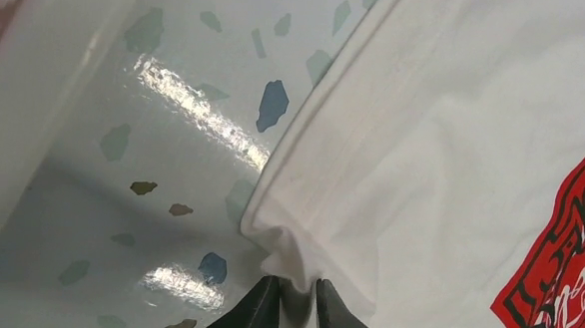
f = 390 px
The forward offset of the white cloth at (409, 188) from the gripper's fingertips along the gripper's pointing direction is 3.0 inches.
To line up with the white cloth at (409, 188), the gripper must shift right.
